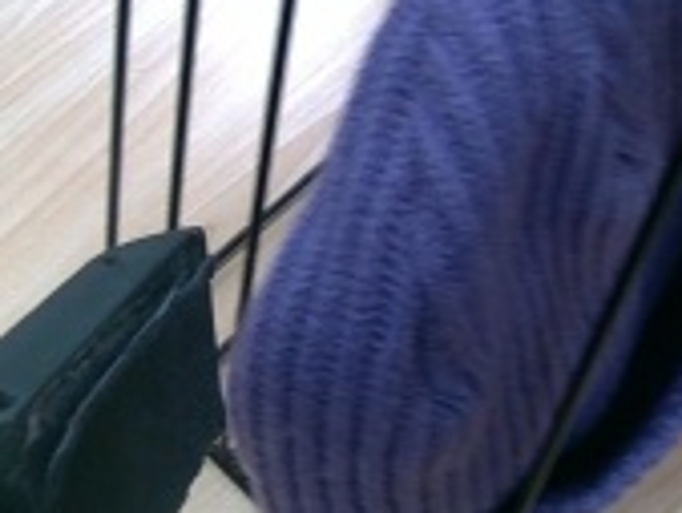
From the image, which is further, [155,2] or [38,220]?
[155,2]

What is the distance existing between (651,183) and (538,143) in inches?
1.50

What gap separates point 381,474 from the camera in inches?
6.22

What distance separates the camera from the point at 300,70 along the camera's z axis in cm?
38.0

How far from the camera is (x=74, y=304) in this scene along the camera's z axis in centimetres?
8.1

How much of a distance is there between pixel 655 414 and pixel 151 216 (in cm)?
20.8

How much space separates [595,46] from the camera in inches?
5.59

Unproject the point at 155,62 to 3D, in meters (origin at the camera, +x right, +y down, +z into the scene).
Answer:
(-0.080, -0.085, 0.397)

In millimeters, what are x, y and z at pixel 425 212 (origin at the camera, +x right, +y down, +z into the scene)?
(13, -7, 135)

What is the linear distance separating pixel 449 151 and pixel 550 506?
0.381 feet

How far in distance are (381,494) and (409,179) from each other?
62 millimetres

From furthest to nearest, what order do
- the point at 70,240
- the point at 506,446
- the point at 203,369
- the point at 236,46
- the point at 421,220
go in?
the point at 236,46
the point at 70,240
the point at 506,446
the point at 421,220
the point at 203,369

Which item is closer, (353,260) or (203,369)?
(203,369)

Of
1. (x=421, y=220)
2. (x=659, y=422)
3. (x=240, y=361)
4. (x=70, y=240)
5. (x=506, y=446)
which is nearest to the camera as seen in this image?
(x=421, y=220)

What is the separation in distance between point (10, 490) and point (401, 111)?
0.09 m

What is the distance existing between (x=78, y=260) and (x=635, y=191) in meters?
0.24

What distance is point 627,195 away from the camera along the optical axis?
16.3 centimetres

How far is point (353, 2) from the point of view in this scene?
397 millimetres

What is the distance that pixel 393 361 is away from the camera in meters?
0.14

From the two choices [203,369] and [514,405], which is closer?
[203,369]

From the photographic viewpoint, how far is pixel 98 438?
0.07 metres

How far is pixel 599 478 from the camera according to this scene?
0.708 ft

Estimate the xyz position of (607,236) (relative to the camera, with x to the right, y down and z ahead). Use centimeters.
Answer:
(5.2, -0.4, 16.6)
